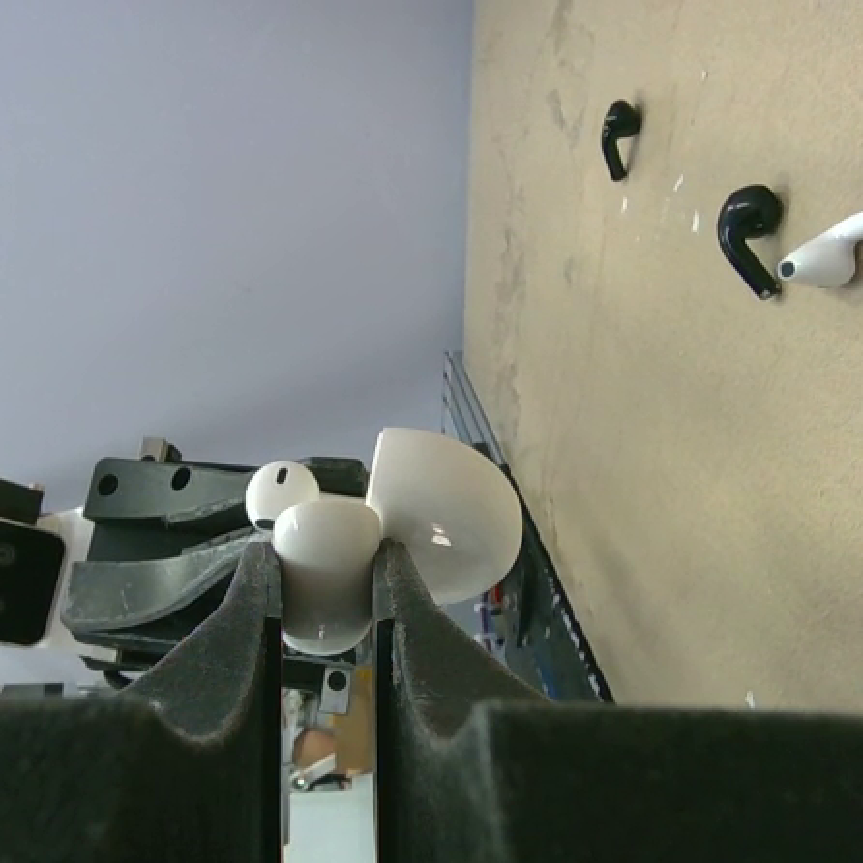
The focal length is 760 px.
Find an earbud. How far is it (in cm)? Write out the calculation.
Pixel: (753, 211)
Opposite edges: (746, 280), (751, 186)
Span in the image = sqrt((751 - 746)^2 + (280 - 186)^2) = 94 px
Physical span ≈ 2.7 cm
Depth = focal length * physical span / span in the image = 760 * 2.7 / 94 = 21.8 cm
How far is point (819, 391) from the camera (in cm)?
20.3
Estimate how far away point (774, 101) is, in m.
0.217
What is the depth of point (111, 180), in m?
0.746
